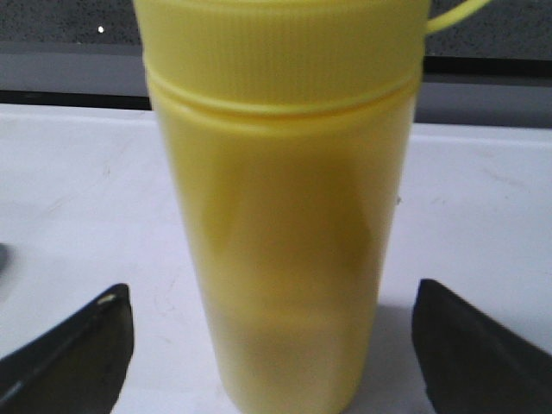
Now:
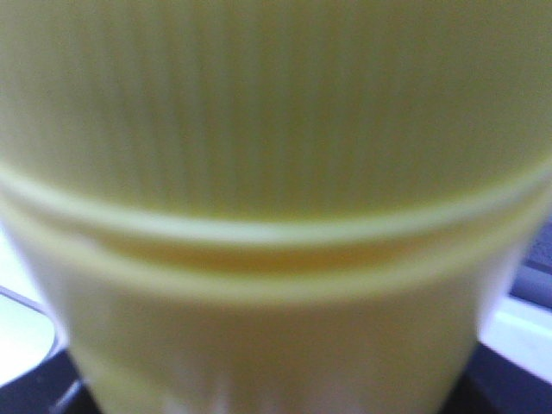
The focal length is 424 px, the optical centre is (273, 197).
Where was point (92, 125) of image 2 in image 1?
out of view
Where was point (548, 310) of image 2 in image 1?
[501, 130]
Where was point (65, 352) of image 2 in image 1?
on the gripper
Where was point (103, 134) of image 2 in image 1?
out of view
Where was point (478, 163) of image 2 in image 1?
out of view
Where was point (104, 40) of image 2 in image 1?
out of view
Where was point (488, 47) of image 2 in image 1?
out of view
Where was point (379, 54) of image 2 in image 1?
out of view
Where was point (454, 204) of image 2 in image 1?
out of view
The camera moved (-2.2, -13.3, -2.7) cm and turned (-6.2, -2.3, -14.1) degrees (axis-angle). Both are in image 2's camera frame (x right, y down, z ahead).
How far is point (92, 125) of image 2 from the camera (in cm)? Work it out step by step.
Match in image 1: out of view, so can't triangulate
Depth ≈ 14.6 cm
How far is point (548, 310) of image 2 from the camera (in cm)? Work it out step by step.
Match in image 1: (501, 130)
Lens distortion: small
Corrected for the turn = (501, 130) rotated by (6.2, 2.3, 14.1) degrees = (543, 143)
Parallax in y = 143 − 310 = -167 px
Pixels from centre = 143 − 197 = -54 px
Depth = (focal length × move down − pixels from centre × move ahead) / parallax = (424 × (-13.3) − (-54) × (-2.7)) / (-167) = (-5639.2 − 145.8) / (-167) = -5785 / (-167) = 34.6 cm
